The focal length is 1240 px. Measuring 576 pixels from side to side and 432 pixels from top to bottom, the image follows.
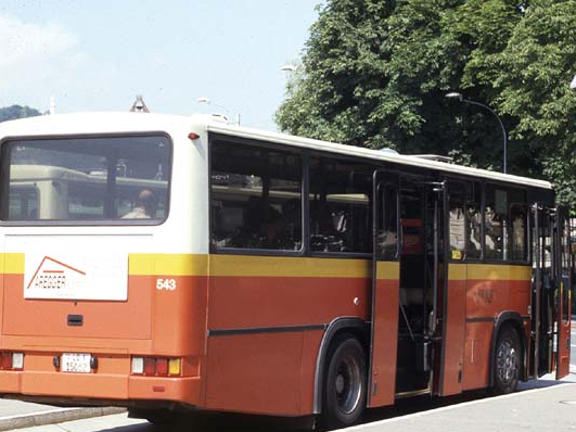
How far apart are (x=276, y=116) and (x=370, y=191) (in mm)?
54717

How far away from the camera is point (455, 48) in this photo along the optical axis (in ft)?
155

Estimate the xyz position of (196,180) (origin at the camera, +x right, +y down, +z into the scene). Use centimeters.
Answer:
(-78, -30, 1069)

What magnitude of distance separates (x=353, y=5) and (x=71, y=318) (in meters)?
41.3

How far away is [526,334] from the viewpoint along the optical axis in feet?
56.8

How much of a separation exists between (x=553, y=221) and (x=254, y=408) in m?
8.01

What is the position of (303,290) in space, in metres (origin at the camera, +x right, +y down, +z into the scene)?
(0.15, 0.72, 12.08)

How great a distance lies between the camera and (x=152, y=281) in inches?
414

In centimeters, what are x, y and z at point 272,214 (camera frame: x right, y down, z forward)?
(-14, -2, 1176)

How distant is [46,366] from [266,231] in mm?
2370

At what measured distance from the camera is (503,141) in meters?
46.7

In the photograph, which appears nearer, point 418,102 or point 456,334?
point 456,334

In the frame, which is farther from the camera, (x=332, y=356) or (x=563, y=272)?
(x=563, y=272)

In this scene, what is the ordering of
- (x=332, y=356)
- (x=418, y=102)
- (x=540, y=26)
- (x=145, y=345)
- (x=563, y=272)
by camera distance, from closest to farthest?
(x=145, y=345), (x=332, y=356), (x=563, y=272), (x=540, y=26), (x=418, y=102)

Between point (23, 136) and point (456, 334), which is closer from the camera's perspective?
point (23, 136)

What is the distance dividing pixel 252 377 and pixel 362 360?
86.2 inches

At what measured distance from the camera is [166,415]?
12.8m

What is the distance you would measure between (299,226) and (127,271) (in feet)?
7.04

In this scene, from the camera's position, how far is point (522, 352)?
17236 mm

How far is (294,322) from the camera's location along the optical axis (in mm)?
11949

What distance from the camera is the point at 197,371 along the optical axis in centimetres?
1049

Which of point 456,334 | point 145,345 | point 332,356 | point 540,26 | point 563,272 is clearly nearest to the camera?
point 145,345
